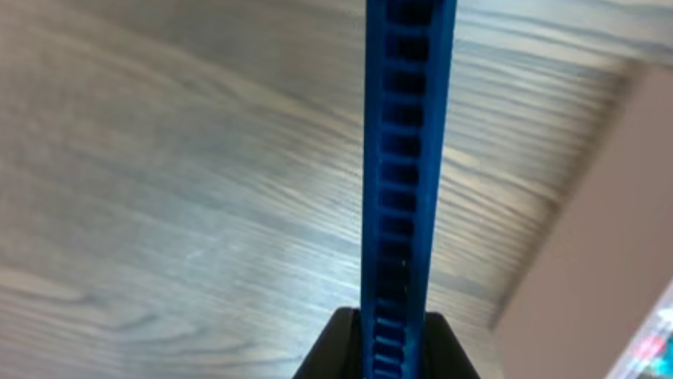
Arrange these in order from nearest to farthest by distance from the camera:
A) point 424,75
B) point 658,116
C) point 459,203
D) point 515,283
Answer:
point 424,75, point 658,116, point 459,203, point 515,283

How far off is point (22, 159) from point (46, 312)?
0.102m

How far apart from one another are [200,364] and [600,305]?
0.246 m

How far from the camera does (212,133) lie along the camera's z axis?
266 mm

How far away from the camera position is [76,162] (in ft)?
0.912

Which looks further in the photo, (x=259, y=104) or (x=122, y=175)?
(x=122, y=175)

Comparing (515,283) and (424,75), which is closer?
(424,75)

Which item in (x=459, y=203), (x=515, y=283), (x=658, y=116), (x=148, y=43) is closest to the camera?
(x=658, y=116)

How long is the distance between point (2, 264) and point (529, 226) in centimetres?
30.8

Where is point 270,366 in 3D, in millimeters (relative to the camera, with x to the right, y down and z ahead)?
(-42, 114, 333)

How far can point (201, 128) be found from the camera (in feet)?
0.870

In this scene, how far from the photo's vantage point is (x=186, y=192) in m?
0.282

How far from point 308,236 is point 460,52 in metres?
0.133

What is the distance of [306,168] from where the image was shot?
27.1 centimetres

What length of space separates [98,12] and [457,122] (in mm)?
185

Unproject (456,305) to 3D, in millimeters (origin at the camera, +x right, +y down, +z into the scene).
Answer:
(74, 71, 305)

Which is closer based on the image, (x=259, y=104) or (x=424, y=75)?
(x=424, y=75)

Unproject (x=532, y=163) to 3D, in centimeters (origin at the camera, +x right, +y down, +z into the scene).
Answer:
(10.7, -1.4, 26.2)

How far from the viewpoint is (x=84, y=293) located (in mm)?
315

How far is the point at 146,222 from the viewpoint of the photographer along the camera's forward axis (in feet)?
0.956

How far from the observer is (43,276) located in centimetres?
31.2

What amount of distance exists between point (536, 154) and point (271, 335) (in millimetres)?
195

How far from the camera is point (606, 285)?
0.214 metres
